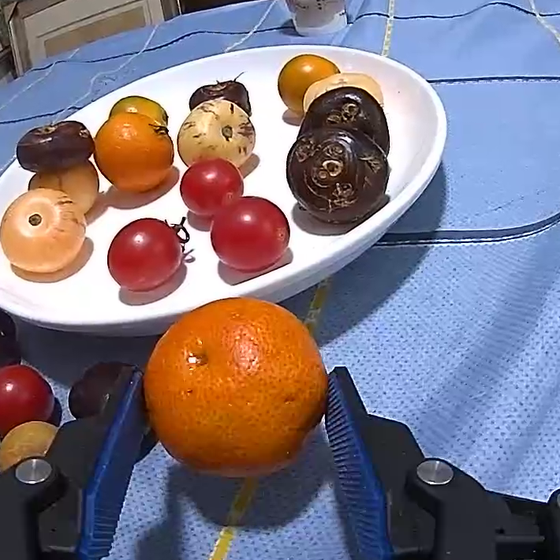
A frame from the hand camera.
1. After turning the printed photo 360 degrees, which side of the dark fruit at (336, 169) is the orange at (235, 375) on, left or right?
Left.
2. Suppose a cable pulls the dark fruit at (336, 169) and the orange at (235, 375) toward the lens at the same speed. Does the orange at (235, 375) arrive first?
Yes.
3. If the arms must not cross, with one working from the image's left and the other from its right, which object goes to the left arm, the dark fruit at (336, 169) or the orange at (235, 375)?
The orange.
